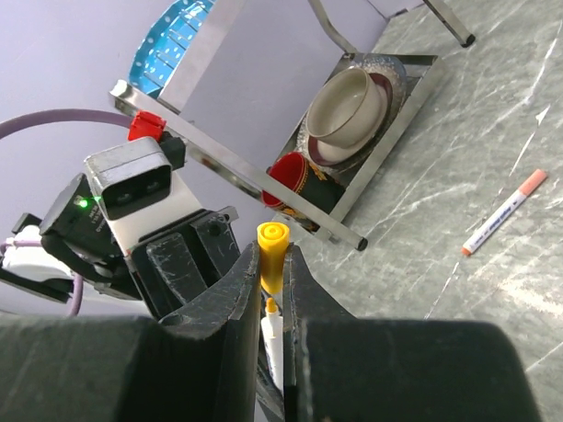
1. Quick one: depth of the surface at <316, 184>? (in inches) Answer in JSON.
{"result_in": 23.1}
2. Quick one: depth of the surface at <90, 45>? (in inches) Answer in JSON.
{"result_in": 27.3}
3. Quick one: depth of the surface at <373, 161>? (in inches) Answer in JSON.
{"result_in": 23.8}
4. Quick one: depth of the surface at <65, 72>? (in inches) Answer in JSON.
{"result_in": 27.1}
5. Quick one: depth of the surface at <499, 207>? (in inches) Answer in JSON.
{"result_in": 16.0}
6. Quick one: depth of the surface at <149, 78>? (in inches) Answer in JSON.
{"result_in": 22.0}
